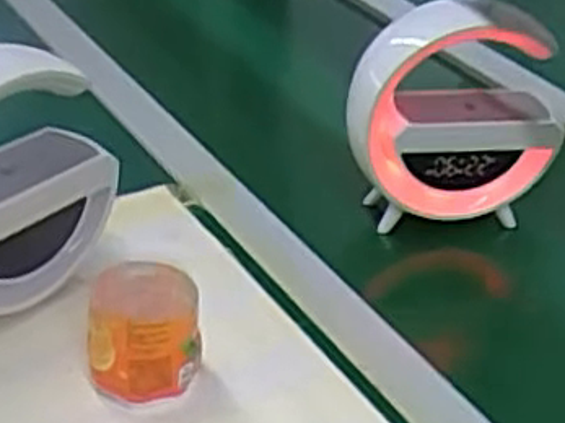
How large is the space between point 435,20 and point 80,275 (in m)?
0.291

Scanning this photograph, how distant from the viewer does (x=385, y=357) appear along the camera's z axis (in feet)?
2.026

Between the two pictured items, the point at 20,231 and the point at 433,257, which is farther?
the point at 433,257

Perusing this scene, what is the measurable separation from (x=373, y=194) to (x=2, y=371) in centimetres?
30.2

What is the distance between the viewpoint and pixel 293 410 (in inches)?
22.69

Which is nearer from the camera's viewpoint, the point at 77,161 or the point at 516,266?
the point at 77,161

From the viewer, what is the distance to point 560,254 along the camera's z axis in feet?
2.575

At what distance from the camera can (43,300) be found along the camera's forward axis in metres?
0.628

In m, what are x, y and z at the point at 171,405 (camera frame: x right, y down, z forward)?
(-0.061, 0.108, 0.568)

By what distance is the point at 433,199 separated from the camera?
750mm

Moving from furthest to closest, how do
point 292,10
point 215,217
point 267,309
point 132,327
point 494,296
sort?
point 292,10 > point 494,296 > point 215,217 > point 267,309 > point 132,327

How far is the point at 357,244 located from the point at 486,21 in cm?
18.8

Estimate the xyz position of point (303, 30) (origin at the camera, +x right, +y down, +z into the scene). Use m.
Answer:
(0.025, -0.220, 1.272)

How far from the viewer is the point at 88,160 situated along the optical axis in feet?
2.048

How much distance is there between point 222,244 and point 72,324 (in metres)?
0.125

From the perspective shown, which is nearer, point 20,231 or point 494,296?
point 20,231

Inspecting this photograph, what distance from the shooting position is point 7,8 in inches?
41.99

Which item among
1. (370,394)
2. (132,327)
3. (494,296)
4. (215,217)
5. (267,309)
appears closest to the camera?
(132,327)

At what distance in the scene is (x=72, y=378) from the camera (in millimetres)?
591

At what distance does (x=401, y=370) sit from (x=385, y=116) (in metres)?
0.197

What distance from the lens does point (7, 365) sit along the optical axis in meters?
0.603

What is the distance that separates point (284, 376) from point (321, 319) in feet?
0.198

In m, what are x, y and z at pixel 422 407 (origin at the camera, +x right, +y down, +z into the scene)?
(0.080, 0.112, 0.587)
